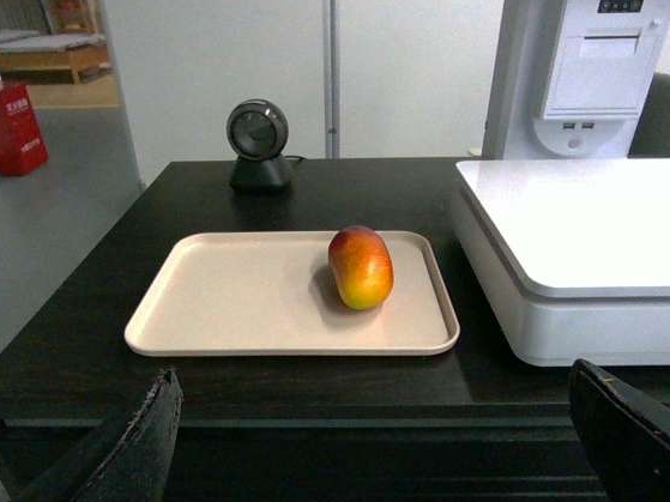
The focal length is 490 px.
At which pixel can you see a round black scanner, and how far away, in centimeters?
(258,145), 72.8 centimeters

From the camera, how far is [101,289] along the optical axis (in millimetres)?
519

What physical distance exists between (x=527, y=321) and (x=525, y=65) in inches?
15.30

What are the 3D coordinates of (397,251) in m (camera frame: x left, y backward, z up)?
(-0.074, -0.569, 0.000)

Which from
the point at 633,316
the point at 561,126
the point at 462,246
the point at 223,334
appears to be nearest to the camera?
the point at 633,316

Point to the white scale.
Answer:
(589, 241)

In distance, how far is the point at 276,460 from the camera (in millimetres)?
378

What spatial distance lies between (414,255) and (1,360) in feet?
1.388

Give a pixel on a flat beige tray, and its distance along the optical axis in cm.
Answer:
(246, 312), 47.4 cm

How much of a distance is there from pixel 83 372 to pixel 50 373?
0.028 meters

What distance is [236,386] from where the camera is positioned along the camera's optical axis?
391mm

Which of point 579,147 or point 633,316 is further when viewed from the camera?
point 579,147

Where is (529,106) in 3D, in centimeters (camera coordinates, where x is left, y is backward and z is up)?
(-25.1, -63.0, 18.8)

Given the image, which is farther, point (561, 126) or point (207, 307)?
point (561, 126)

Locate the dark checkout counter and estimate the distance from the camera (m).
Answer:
[89,342], 0.441 m

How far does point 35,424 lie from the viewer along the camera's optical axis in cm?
38.9

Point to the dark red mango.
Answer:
(361,268)

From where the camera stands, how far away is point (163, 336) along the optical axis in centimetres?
44.4

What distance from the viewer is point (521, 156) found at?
2.194 feet

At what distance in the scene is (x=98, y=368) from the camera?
410 millimetres

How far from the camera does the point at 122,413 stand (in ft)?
0.276

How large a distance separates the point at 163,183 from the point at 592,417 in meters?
0.789
